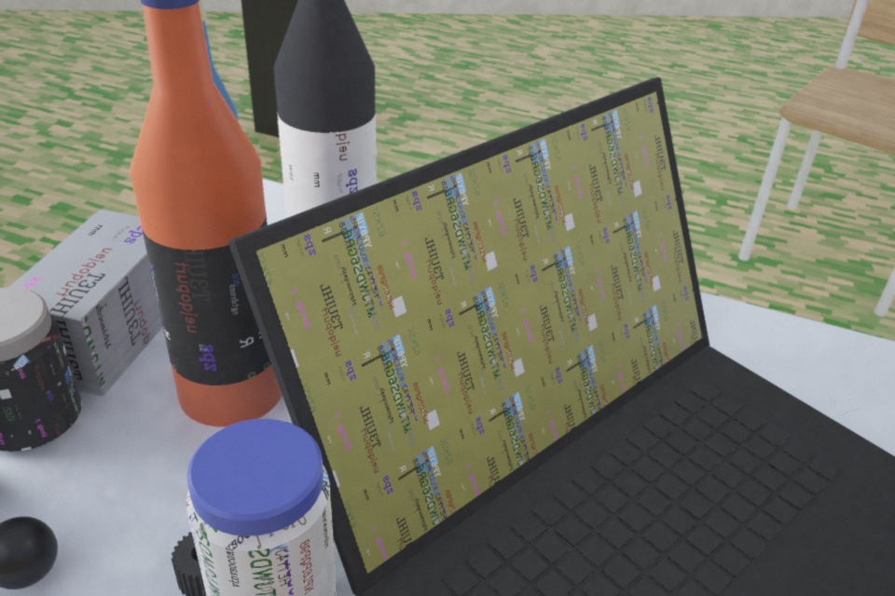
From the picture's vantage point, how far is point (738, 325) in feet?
2.287

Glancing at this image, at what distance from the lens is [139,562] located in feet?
1.609

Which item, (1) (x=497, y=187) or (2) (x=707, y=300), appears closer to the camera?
(1) (x=497, y=187)

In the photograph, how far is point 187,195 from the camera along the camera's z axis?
1.531 ft

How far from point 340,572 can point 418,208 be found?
22.1 cm

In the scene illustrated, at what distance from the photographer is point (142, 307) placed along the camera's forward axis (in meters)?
0.625

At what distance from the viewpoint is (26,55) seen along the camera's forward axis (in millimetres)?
3306

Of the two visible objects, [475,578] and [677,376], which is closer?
[475,578]

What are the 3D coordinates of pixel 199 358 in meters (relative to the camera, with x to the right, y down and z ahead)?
(-0.163, 0.039, 0.541)

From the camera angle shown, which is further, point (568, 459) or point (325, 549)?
point (568, 459)

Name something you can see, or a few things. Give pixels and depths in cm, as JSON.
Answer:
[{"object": "laptop", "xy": [551, 385], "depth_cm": 54.8}, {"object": "jar", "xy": [262, 512], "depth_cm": 36.5}]

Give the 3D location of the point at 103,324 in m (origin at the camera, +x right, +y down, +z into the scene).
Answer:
(-0.242, 0.019, 0.581)

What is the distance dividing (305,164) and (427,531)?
0.298m

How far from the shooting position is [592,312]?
568 mm

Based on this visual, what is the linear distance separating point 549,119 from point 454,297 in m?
0.136

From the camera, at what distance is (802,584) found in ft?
1.589

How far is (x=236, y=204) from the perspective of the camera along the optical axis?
484 mm

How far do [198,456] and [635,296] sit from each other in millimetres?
335
